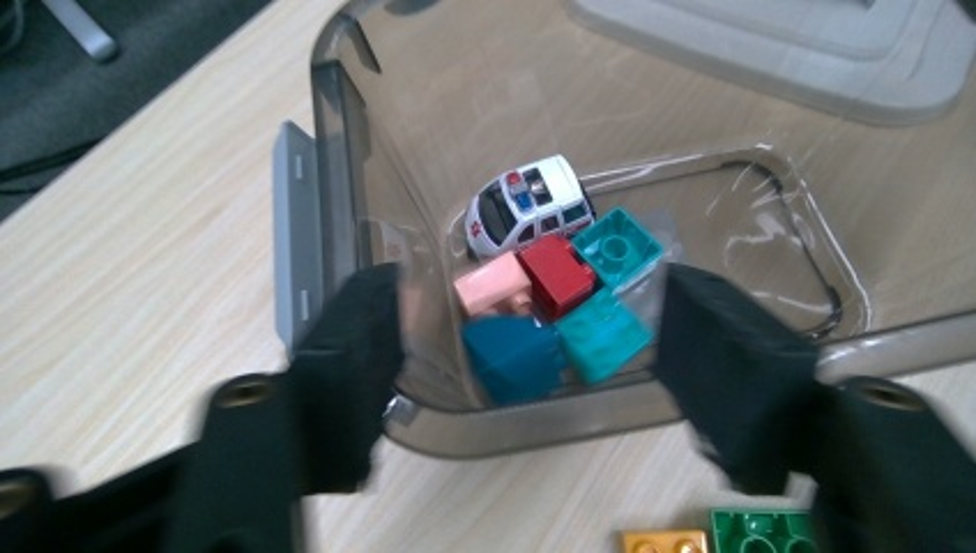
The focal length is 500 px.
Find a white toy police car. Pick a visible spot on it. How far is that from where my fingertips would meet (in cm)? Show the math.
Where the fingertips would meet: at (530, 309), depth ≈ 11.4 cm
White toy police car: at (530, 203), depth ≈ 23.3 cm
Forward = object depth - fingertip depth = 23.3 - 11.4 = 11.9 cm
Right of the fingertips ≈ 1.0 cm
Down from the fingertips ≈ -4.1 cm
Straight-line distance = sqrt(forward^2 + right^2 + down^2) = sqrt(11.9^2 + 1.0^2 + (-4.1)^2) = 12.6 cm
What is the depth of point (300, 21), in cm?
36.7
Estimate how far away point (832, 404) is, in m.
0.066
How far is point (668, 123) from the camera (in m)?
0.294
